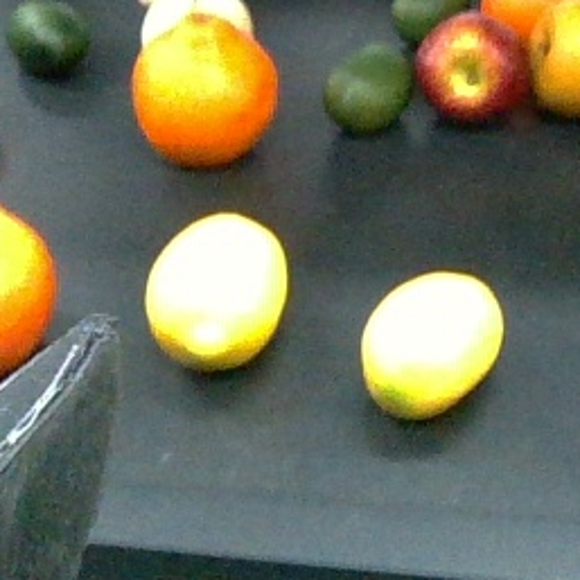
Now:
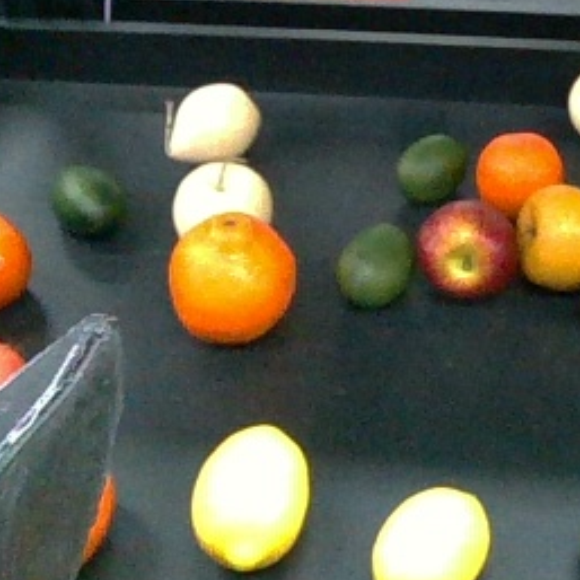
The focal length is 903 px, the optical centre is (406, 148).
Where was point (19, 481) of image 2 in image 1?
on the gripper
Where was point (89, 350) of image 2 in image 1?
on the gripper
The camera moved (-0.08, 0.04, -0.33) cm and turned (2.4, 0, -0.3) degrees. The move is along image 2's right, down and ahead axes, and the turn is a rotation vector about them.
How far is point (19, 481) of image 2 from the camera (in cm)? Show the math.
Same point in image 1: it moves with the camera, so can't triangulate
Depth ≈ 7.8 cm
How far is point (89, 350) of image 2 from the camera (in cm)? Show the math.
Same point in image 1: it moves with the camera, so can't triangulate
Depth ≈ 9.1 cm
